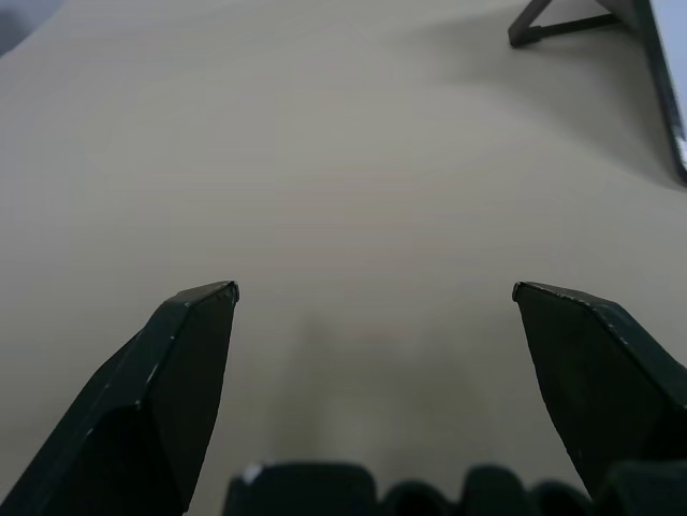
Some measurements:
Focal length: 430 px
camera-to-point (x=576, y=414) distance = 0.076m
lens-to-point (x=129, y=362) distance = 0.063m
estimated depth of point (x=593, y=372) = 0.072m
